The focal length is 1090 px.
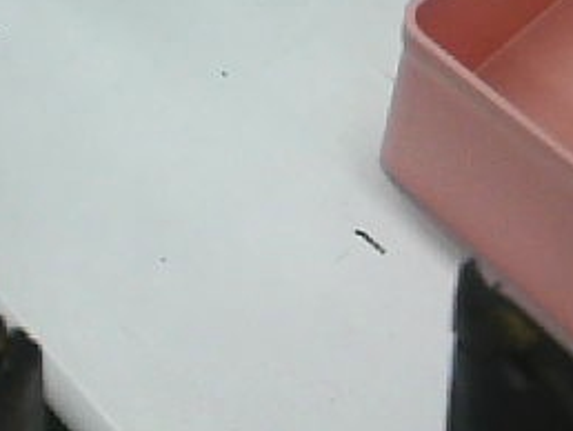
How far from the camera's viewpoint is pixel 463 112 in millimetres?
400

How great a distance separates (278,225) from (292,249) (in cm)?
1.2

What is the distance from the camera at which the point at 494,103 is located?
0.383 meters

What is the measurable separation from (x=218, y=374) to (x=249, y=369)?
0.012 metres

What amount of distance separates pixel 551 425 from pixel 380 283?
366 mm

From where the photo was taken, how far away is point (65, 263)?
43.9cm

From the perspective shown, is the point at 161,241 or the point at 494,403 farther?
the point at 161,241

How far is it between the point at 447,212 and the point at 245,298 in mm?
91

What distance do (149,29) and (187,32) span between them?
1.8 cm

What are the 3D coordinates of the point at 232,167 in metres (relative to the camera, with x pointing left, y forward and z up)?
(0.023, 0.470, 0.020)

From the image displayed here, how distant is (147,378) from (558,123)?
0.216 m

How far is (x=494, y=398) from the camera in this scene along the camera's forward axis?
0.331ft

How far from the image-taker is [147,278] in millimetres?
441

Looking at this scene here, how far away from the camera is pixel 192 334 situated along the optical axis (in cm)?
43.3

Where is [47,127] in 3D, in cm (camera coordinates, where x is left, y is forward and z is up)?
(10.3, 46.6, 3.7)

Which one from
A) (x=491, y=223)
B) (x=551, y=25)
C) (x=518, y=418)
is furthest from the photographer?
(x=551, y=25)

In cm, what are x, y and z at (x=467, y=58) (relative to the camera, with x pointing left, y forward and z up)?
(-8.0, 48.6, 6.9)

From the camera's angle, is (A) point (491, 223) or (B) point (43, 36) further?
(B) point (43, 36)

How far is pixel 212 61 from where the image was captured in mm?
495

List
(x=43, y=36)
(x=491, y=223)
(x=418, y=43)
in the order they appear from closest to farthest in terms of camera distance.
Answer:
1. (x=418, y=43)
2. (x=491, y=223)
3. (x=43, y=36)

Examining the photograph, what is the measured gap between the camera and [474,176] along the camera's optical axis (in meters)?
0.426

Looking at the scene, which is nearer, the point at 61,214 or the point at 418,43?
the point at 418,43

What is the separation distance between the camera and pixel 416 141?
1.440ft
